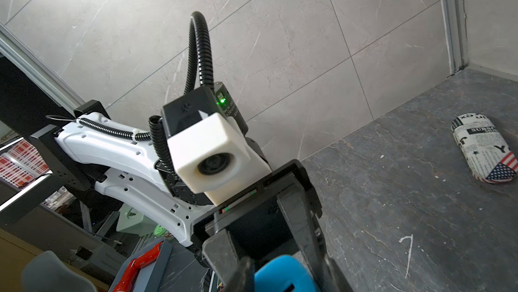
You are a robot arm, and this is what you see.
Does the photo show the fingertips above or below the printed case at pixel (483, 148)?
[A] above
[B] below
B
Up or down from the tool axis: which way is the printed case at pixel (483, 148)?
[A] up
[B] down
B
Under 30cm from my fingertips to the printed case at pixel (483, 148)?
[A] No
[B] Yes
A
